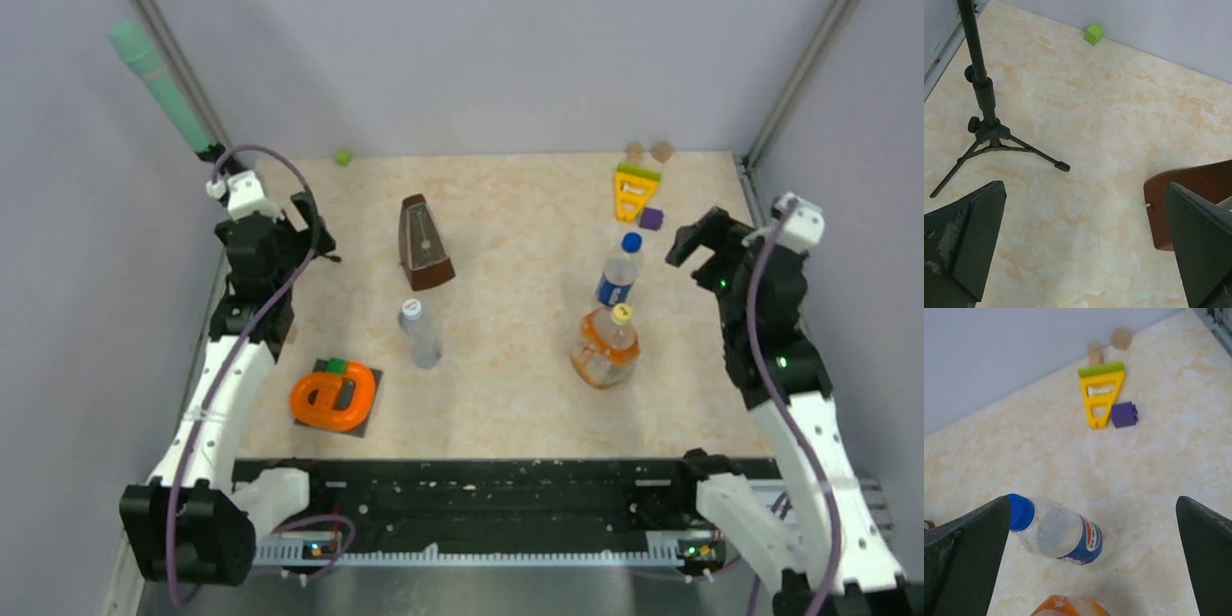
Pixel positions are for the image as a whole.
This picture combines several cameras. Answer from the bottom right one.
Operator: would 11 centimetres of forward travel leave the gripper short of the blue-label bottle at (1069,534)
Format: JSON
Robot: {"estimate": false}
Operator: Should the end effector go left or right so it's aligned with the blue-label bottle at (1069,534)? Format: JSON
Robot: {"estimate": "left"}
